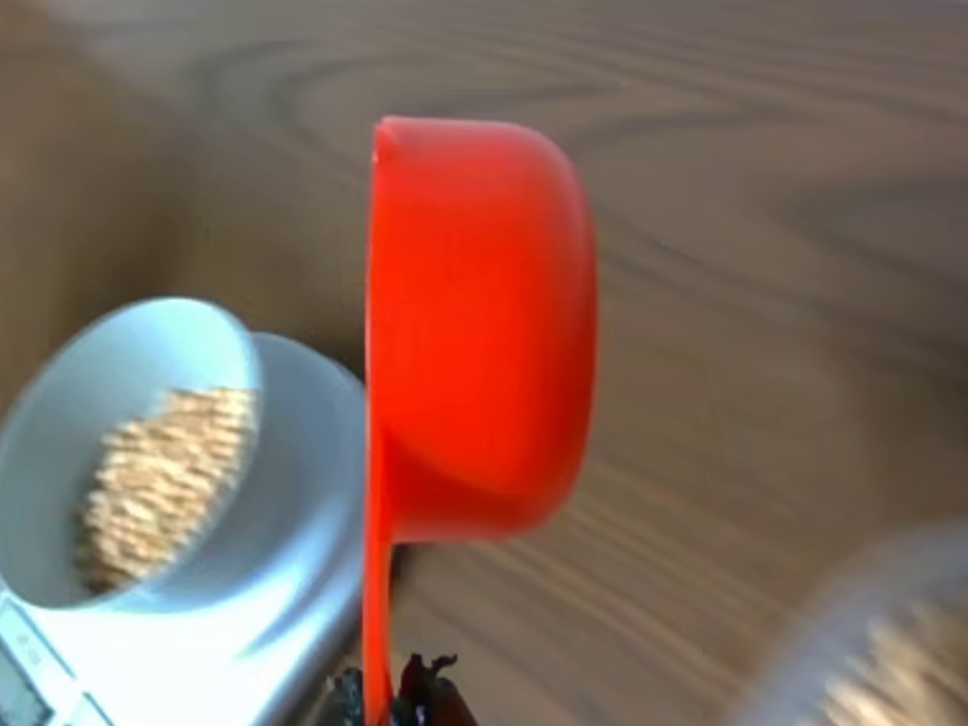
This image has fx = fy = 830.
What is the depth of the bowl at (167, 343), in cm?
29.3
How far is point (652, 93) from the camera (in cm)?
36.0
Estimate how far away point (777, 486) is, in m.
0.262
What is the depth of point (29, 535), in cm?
30.9
